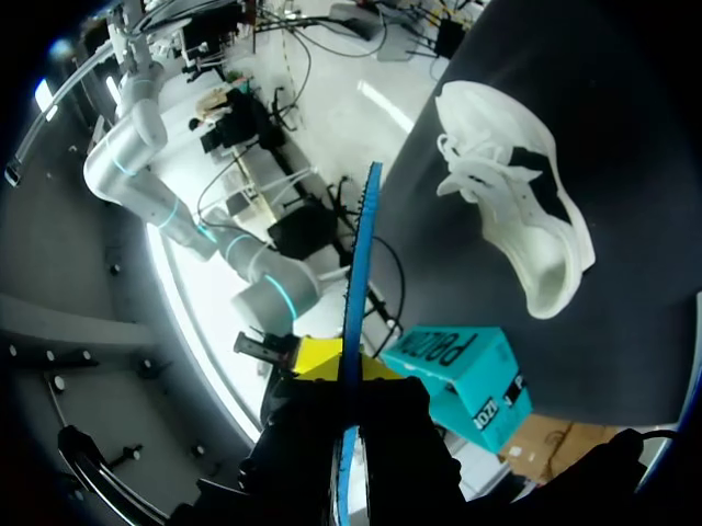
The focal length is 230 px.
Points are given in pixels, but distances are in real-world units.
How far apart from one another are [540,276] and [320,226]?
2.05 m

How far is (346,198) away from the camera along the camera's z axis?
2.46 m

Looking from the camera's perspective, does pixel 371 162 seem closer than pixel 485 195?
No

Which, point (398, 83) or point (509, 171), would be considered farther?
point (398, 83)

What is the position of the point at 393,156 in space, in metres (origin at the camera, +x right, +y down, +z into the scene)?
(0.282, -0.798, 1.472)

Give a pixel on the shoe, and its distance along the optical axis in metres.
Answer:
(516, 219), 0.167 metres

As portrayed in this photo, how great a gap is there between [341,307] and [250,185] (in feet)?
7.28

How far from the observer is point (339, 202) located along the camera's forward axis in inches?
93.15

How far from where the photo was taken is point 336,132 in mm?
1853

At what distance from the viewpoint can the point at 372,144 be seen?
1.57 meters

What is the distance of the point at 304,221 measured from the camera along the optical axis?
2.04 m

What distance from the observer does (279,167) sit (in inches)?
138.60

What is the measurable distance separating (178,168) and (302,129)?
2.75 m

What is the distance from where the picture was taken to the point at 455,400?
0.64 m

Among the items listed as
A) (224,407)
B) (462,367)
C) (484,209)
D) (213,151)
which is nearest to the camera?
(484,209)

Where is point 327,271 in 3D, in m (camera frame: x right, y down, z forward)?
(-0.346, 0.020, 3.121)

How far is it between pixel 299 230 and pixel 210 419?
2675 millimetres

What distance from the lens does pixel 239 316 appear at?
13.47 inches

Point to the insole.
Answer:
[359,264]
